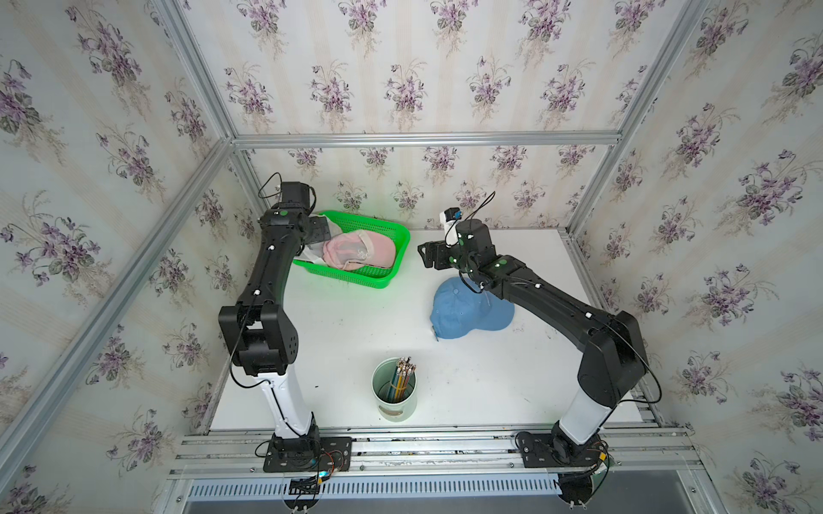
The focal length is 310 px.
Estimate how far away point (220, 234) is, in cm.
93.6
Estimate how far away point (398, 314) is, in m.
0.99
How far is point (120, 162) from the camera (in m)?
0.62
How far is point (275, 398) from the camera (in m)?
0.57
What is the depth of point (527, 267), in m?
0.61
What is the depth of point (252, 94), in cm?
87.7
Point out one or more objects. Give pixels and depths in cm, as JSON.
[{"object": "aluminium mounting rail", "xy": [430, 452], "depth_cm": 75.8}, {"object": "coloured pencils bundle", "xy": [405, 368], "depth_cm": 69.9}, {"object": "green pencil cup", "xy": [403, 410], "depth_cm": 78.7}]
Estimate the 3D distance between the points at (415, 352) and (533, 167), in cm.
73.7
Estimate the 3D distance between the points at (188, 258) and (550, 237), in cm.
119.9
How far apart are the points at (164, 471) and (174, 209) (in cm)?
60.2
